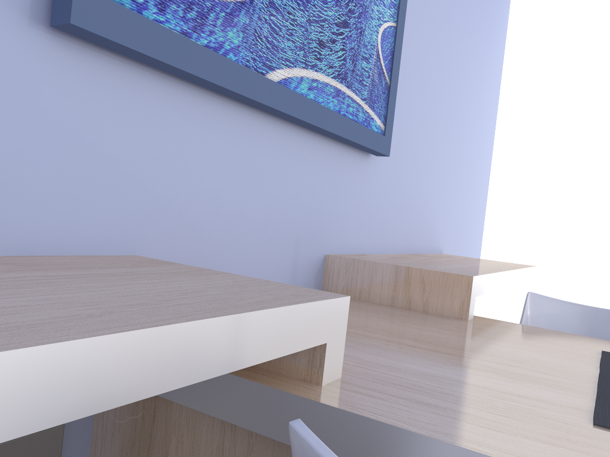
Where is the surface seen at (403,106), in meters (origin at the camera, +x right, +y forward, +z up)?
(0.39, 2.10, 0.49)

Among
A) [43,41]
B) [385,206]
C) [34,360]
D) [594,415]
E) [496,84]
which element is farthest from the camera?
[496,84]

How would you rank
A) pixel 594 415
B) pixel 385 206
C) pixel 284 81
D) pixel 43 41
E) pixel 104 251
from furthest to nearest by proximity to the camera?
pixel 385 206 > pixel 284 81 > pixel 104 251 > pixel 43 41 > pixel 594 415

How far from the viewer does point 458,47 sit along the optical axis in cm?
264

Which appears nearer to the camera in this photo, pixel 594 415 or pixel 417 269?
pixel 594 415

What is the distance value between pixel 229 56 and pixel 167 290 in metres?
0.61

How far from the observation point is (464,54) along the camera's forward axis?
9.00ft

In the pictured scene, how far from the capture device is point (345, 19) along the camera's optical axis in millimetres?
1480

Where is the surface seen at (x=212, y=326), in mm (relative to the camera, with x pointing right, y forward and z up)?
(-91, 517, -96)

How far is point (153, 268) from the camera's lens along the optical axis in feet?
2.79

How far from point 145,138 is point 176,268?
0.94 ft

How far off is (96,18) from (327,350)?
61 cm

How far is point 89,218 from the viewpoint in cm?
92

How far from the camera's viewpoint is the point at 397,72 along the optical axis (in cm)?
183

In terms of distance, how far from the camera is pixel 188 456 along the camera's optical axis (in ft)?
2.79

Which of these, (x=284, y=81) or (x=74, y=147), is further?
(x=284, y=81)

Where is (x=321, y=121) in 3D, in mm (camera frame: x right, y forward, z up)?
(44, 1420, 289)

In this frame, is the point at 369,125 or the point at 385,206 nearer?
the point at 369,125

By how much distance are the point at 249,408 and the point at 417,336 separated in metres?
0.53

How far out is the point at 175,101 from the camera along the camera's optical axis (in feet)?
3.48

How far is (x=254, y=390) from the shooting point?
719mm

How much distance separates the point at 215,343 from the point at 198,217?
0.66m

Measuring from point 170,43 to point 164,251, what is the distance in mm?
403
